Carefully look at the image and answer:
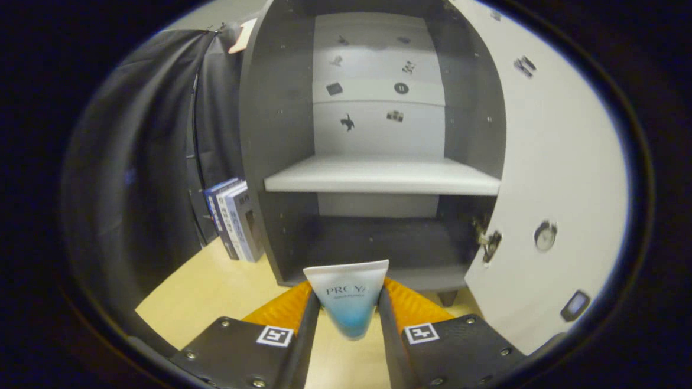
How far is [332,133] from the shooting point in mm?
476

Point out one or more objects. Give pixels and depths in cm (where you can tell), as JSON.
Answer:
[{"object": "bench", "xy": [215, 293], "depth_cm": 38.6}, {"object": "cosmetic tube", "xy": [348, 296], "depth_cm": 11.4}, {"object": "round knob", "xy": [545, 235]}]

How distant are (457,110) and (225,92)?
0.77m

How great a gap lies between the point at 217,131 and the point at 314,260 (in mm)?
641

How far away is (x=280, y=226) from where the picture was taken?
0.31 m

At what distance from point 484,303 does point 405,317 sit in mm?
249

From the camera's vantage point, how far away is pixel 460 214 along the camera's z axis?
361 mm

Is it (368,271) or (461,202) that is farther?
(461,202)

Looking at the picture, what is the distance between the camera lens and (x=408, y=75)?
400mm

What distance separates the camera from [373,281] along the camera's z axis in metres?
0.12

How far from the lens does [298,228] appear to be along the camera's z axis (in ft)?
1.25

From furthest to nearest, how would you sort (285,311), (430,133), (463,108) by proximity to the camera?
(430,133) → (463,108) → (285,311)

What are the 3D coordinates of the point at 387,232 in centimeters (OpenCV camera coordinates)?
(10.1, 10.7, 45.5)

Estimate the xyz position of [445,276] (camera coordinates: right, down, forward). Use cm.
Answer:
(18.3, 17.1, 29.2)

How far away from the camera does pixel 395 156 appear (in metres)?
0.45

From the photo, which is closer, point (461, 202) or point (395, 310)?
point (395, 310)

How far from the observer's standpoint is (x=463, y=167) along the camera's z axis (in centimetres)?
31.9

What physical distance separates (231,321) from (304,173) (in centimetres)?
24.9
